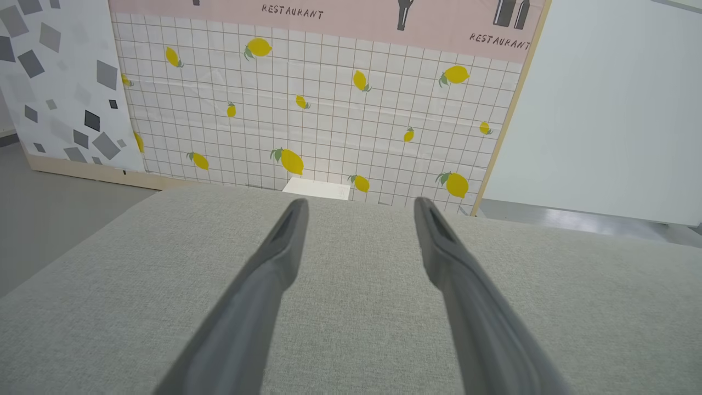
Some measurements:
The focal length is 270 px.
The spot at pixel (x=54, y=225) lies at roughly 795 millimetres from the camera.
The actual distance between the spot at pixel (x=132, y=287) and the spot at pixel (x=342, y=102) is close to 693 millimetres.
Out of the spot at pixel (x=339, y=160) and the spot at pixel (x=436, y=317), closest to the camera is the spot at pixel (x=436, y=317).
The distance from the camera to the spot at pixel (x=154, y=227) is 332 millimetres.
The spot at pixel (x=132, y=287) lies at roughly 250 millimetres from the camera.
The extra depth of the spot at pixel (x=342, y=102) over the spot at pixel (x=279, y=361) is 611 millimetres.
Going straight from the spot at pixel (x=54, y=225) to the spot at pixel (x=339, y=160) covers 907 millimetres.
